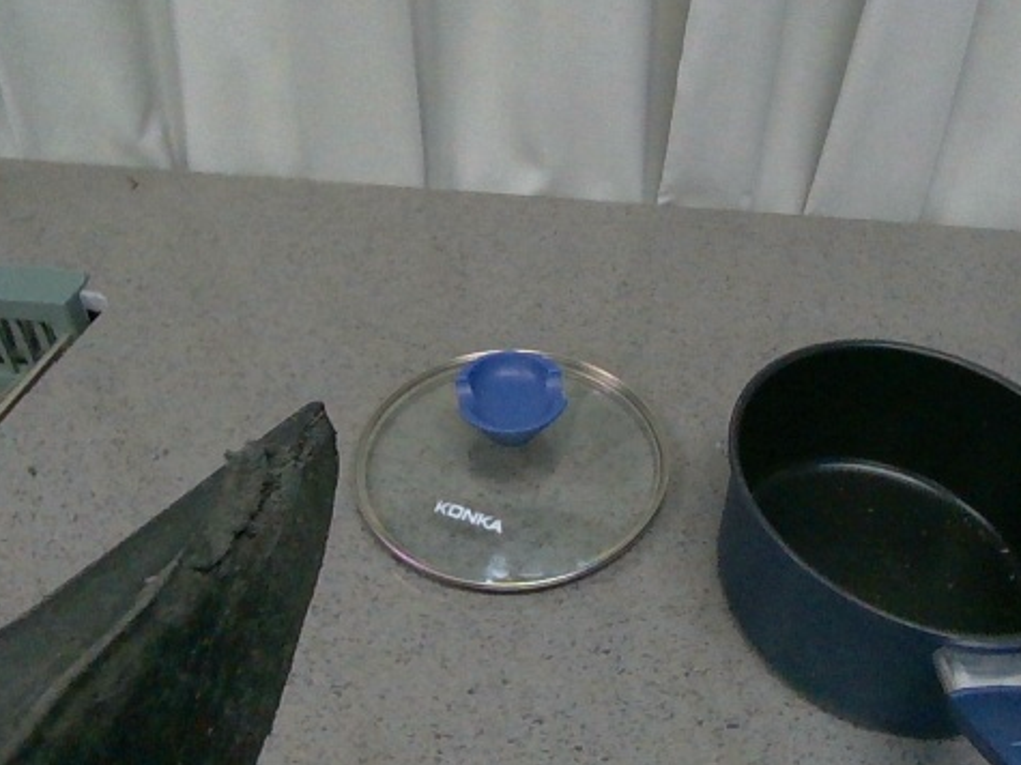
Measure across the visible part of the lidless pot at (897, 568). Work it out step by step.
True size ≈ 18.0 cm
Edges: (866, 342), (926, 735)
Apparent size = √((926 − 866)² + (735 − 342)²) = 398 px
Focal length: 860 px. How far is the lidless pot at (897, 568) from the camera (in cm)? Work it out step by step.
Depth = focal length × true size ÷ apparent size = 860 × 18.0 ÷ 398 = 38.9 cm
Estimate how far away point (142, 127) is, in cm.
71.5
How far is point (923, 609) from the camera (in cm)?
40.9
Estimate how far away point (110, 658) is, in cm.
6.2
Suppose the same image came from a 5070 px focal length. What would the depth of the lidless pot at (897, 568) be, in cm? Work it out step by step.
Depth = focal length × true size ÷ apparent size = 5070 × 18.0 ÷ 398 = 229.3 cm
